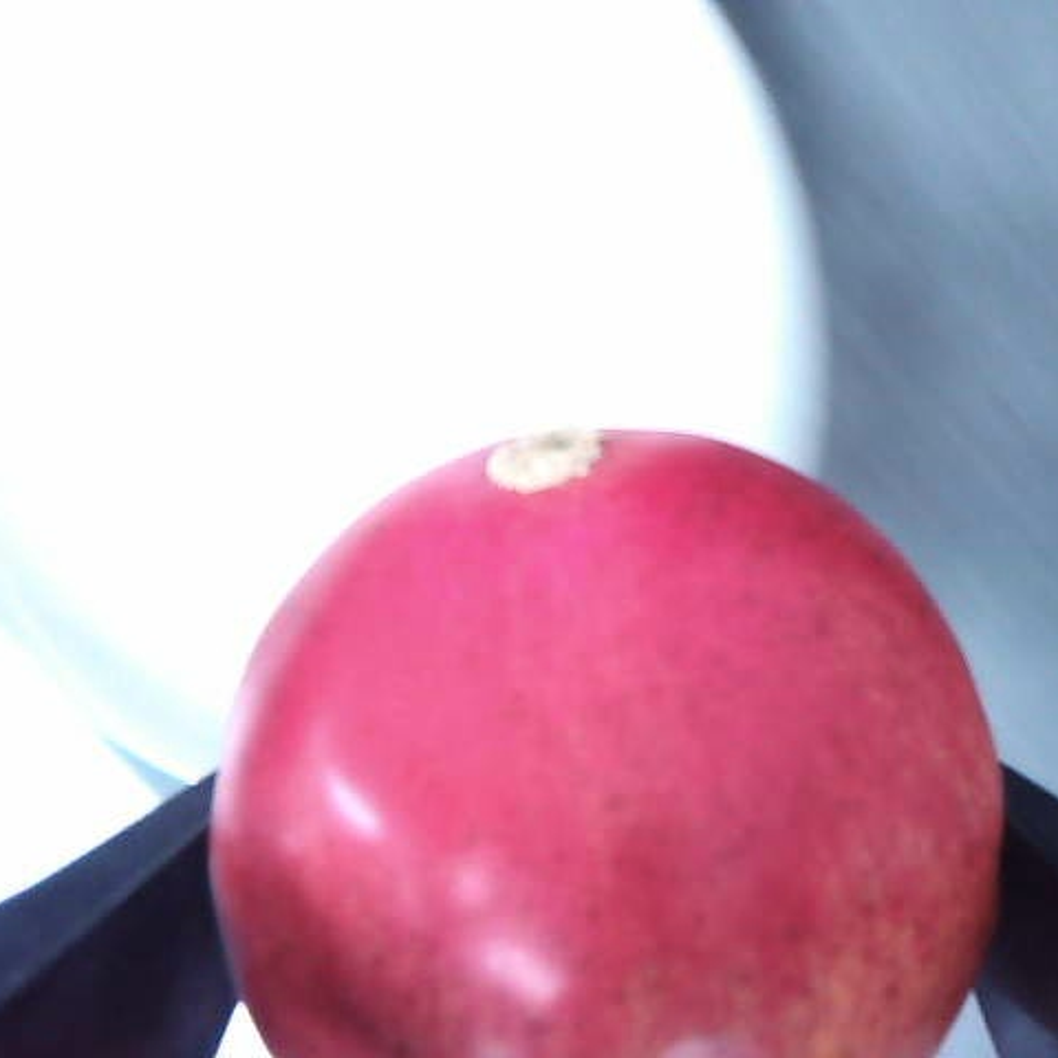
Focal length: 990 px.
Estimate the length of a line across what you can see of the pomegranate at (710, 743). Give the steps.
Real size ≈ 6.9 cm
Edges: (230, 743), (992, 743)
Apparent size = 992 - 230 = 762 px
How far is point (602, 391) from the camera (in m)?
0.201
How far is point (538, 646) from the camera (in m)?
0.080
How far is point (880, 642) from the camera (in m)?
0.086
